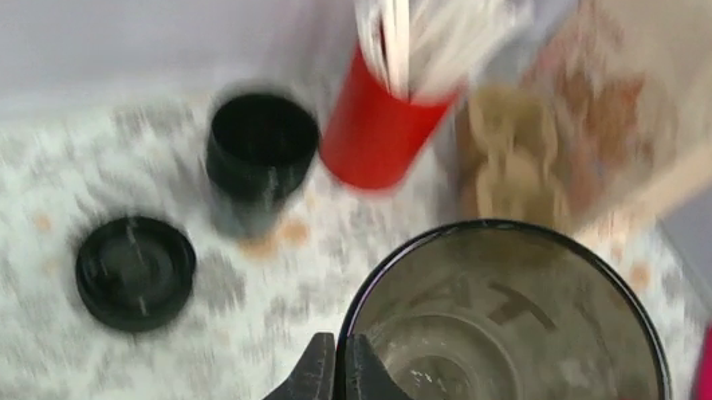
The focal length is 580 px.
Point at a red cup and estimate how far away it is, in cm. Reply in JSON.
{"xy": [380, 128], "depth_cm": 53.6}
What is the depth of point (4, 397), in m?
0.45
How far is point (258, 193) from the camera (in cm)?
46.7
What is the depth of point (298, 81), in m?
0.67
